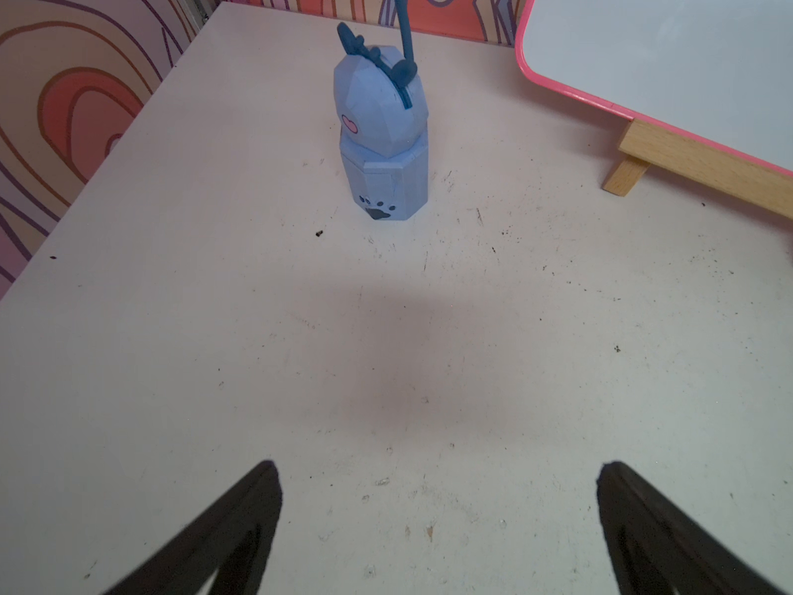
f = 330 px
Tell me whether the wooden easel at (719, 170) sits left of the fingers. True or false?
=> False.
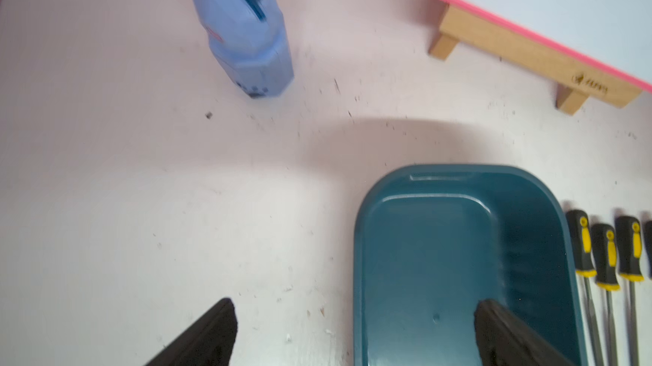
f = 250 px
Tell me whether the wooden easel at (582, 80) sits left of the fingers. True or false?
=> False.
